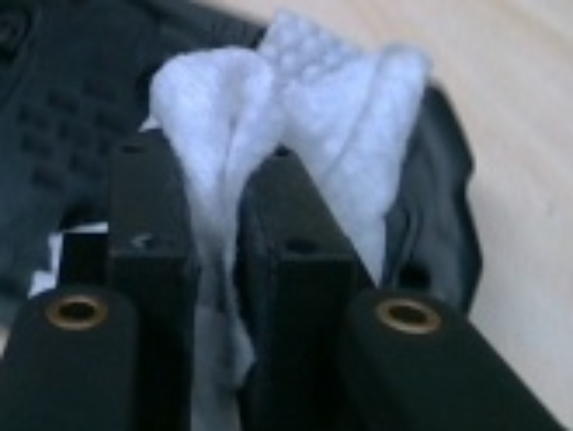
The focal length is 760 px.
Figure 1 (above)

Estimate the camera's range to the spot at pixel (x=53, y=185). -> 10.6 cm
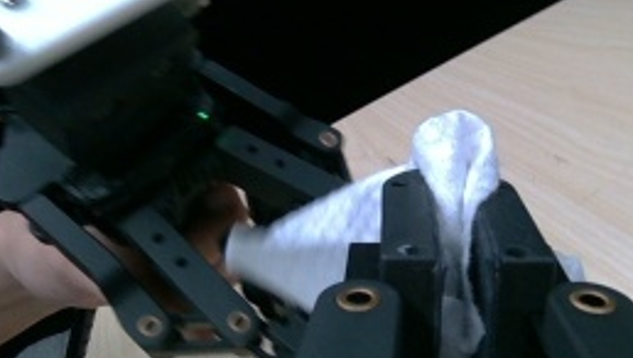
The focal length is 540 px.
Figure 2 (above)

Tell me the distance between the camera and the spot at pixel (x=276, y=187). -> 17.2 cm
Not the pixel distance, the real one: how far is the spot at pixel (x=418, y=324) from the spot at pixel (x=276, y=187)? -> 10.3 cm
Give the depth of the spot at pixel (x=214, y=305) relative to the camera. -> 14.6 cm
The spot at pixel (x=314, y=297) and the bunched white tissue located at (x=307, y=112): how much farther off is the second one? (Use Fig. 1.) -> 2.7 cm
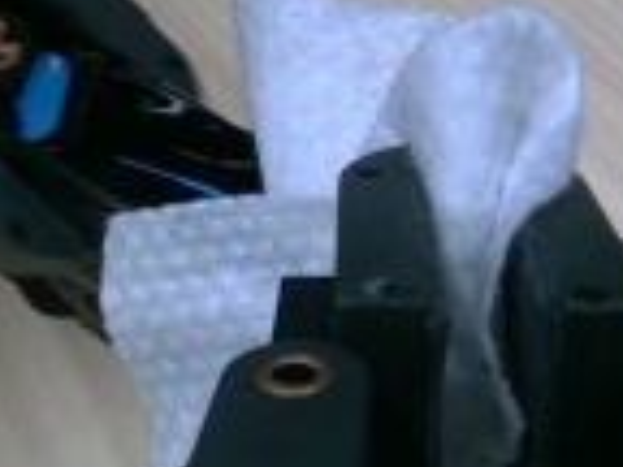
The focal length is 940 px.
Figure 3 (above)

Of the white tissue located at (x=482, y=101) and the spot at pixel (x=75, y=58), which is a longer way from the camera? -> the spot at pixel (x=75, y=58)
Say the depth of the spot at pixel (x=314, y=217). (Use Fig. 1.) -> 8.1 cm
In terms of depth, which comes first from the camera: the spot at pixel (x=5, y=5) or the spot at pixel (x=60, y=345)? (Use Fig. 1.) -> the spot at pixel (x=60, y=345)
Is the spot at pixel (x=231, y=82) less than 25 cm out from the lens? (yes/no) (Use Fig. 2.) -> yes
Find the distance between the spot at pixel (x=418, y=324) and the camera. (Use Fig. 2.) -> 7.3 cm
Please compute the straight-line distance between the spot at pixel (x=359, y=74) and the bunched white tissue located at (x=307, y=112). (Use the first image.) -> 1.1 cm
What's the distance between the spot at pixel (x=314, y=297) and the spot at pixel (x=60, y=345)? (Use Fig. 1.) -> 2.5 cm
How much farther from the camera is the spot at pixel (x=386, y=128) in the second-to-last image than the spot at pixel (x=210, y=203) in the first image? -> 39.5 cm
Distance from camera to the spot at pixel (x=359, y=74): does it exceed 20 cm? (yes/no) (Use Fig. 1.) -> no
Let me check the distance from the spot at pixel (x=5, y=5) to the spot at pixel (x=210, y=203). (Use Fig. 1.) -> 7.1 cm
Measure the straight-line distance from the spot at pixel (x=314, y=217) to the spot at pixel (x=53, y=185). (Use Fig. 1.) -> 4.5 cm
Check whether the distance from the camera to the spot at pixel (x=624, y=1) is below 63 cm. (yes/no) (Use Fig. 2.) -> yes
